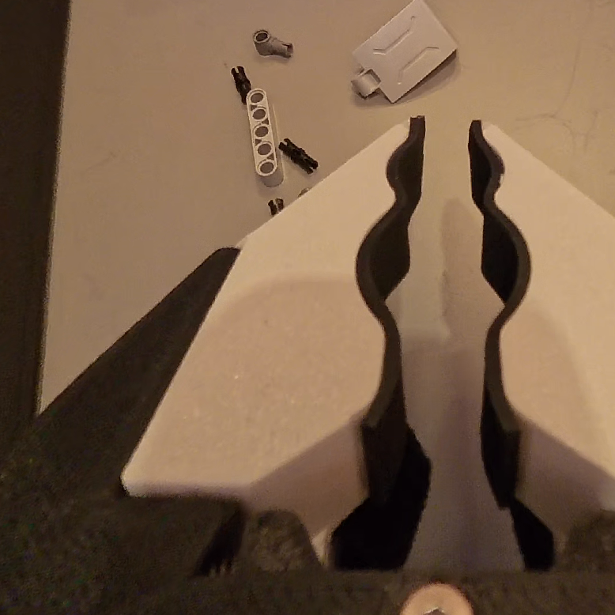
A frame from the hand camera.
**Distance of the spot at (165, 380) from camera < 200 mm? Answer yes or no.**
Yes

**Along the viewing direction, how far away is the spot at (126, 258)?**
235 mm

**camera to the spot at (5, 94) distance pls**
251 mm

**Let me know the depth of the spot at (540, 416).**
70 mm

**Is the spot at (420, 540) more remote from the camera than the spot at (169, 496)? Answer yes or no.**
Yes

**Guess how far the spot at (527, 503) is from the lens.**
76 mm

